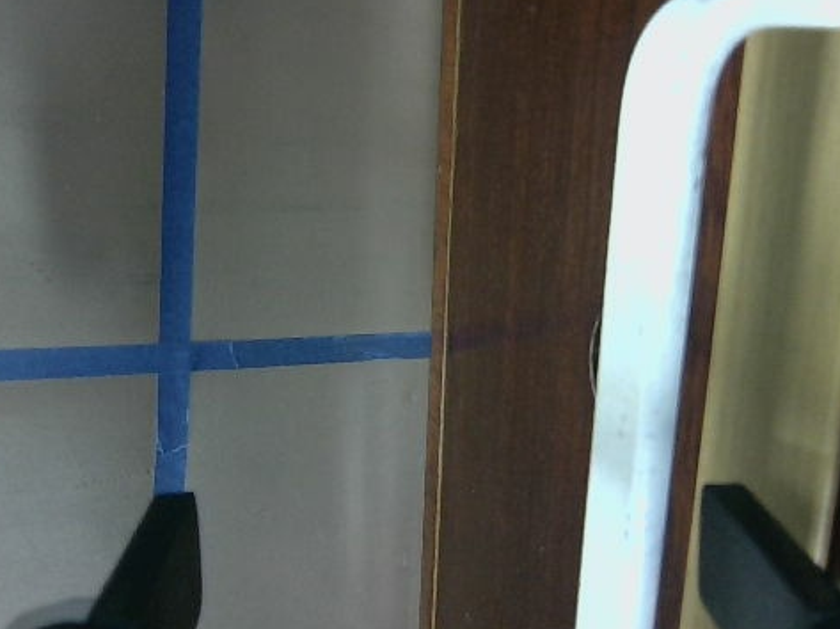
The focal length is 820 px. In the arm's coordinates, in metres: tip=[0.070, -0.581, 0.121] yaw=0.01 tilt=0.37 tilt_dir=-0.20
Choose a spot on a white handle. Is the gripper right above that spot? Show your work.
White handle: at (684, 47)
Spot straight below the gripper: (287, 320)
Offset right in the image ≈ 0.022 m
Offset up in the image ≈ 0.087 m
Image right, in the arm's axes = (cos(yaw), sin(yaw)) = (cos(0.01), sin(0.01)) = (1.000, 0.010)
Image up, in the arm's axes = (-sin(yaw), cos(yaw)) = (-0.010, 1.000)
Move = offset right × image right + offset up × image up = 0.022 × (1.000, 0.010) + 0.087 × (-0.010, 1.000) = (0.021, 0.087) m
Target = tip + move = (0.070, -0.581) + (0.021, 0.087) = (0.091, -0.494) m
Length of the move = √(0.021² + 0.087²) = 0.089 m
Lined up (within 0.02 m)? 0.089 ≥ 0.02, so no
